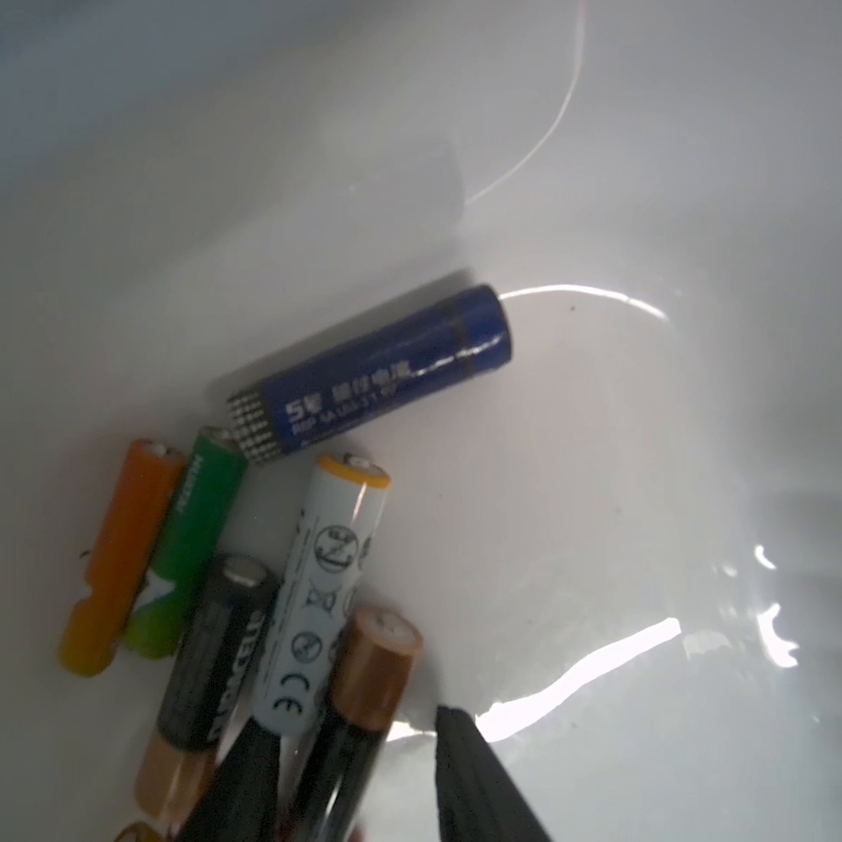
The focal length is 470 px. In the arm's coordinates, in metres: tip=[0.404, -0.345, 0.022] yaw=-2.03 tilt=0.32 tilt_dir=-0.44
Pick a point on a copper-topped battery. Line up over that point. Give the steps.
Copper-topped battery: at (366, 678)
Where the gripper would land: (361, 707)
Offset right in the picture ~ 0.002 m
Offset up in the picture ~ 0.012 m
Picture right, in the arm's axes = (cos(yaw), sin(yaw)) = (cos(-2.03), sin(-2.03)) = (-0.443, -0.896)
Picture up, in the arm's axes = (-sin(yaw), cos(yaw)) = (0.896, -0.443)
Move = offset right * picture right + offset up * picture up = 0.002 * (-0.443, -0.896) + 0.012 * (0.896, -0.443) = (0.010, -0.007) m
Target = tip + move = (0.404, -0.345) + (0.010, -0.007) = (0.414, -0.352) m
Length of the move = sqrt(0.010**2 + (-0.007)**2) = 0.012 m
Lined up already (within 0.02 m)? 0.012 < 0.02, so yes
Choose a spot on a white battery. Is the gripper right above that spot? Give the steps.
White battery: at (325, 584)
Where the gripper would land: (361, 707)
Offset right in the picture ~ -0.006 m
Offset up in the picture ~ 0.028 m
Picture right, in the arm's axes = (cos(yaw), sin(yaw)) = (cos(-2.03), sin(-2.03)) = (-0.443, -0.896)
Picture up, in the arm's axes = (-sin(yaw), cos(yaw)) = (0.896, -0.443)
Move = offset right * picture right + offset up * picture up = -0.006 * (-0.443, -0.896) + 0.028 * (0.896, -0.443) = (0.028, -0.007) m
Target = tip + move = (0.404, -0.345) + (0.028, -0.007) = (0.432, -0.352) m
Length of the move = sqrt(0.028**2 + (-0.007)**2) = 0.029 m
Lined up (within 0.02 m)? 0.029 >= 0.02, so no
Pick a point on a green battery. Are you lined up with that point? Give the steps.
Green battery: at (194, 539)
Where the gripper would land: (361, 707)
Offset right in the picture ~ -0.030 m
Offset up in the picture ~ 0.034 m
Picture right, in the arm's axes = (cos(yaw), sin(yaw)) = (cos(-2.03), sin(-2.03)) = (-0.443, -0.896)
Picture up, in the arm's axes = (-sin(yaw), cos(yaw)) = (0.896, -0.443)
Move = offset right * picture right + offset up * picture up = -0.030 * (-0.443, -0.896) + 0.034 * (0.896, -0.443) = (0.044, 0.012) m
Target = tip + move = (0.404, -0.345) + (0.044, 0.012) = (0.448, -0.333) m
Length of the move = sqrt(0.044**2 + 0.012**2) = 0.046 m
Lined up (within 0.02 m)? 0.046 >= 0.02, so no
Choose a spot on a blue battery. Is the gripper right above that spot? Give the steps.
Blue battery: at (377, 370)
Where the gripper would land: (361, 707)
Offset right in the picture ~ 0.003 m
Offset up in the picture ~ 0.063 m
Picture right, in the arm's axes = (cos(yaw), sin(yaw)) = (cos(-2.03), sin(-2.03)) = (-0.443, -0.896)
Picture up, in the arm's axes = (-sin(yaw), cos(yaw)) = (0.896, -0.443)
Move = offset right * picture right + offset up * picture up = 0.003 * (-0.443, -0.896) + 0.063 * (0.896, -0.443) = (0.055, -0.031) m
Target = tip + move = (0.404, -0.345) + (0.055, -0.031) = (0.459, -0.376) m
Length of the move = sqrt(0.055**2 + (-0.031)**2) = 0.063 m
Lined up (within 0.02 m)? 0.063 >= 0.02, so no
